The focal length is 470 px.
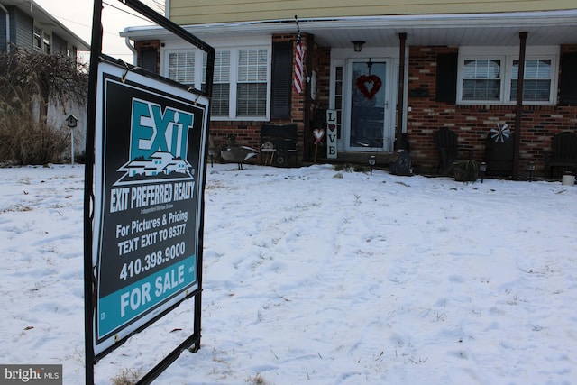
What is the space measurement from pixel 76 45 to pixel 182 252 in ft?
84.0

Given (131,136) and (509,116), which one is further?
(509,116)

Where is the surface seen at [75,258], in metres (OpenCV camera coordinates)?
(-1.64, 0.51, 3.65)

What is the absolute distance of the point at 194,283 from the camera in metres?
2.39

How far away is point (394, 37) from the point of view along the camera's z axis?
31.2 feet

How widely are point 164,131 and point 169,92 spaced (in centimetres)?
17

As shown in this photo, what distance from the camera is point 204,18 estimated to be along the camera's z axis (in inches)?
427

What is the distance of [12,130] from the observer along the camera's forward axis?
9148mm

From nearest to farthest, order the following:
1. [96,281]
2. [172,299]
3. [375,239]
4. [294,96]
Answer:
1. [96,281]
2. [172,299]
3. [375,239]
4. [294,96]

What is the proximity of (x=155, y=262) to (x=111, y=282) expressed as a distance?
307mm

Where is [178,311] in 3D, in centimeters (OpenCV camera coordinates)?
(-68, 73, 293)

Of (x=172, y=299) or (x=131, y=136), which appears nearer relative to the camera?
(x=131, y=136)

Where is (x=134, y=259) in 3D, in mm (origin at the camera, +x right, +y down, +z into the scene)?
(-601, 261, 1854)

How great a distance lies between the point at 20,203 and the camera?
17.5ft

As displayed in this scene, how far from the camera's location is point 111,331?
174 centimetres

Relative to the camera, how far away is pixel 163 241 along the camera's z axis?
81.5 inches

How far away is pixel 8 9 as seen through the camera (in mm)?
17109

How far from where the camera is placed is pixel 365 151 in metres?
10.6

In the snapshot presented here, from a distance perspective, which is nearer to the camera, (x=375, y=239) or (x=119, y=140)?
(x=119, y=140)

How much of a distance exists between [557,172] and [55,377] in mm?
10020

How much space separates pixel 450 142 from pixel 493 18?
2.54 metres

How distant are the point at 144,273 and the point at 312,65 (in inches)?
339

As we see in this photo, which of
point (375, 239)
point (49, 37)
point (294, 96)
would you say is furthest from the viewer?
point (49, 37)
